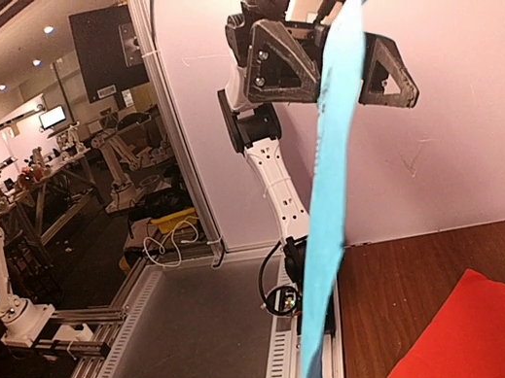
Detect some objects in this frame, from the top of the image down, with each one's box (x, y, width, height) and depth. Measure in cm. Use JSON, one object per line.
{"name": "black monitor", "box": [69, 5, 80, 103], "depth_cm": 61.9}
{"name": "black monitor", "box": [40, 106, 27, 24], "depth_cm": 323.1}

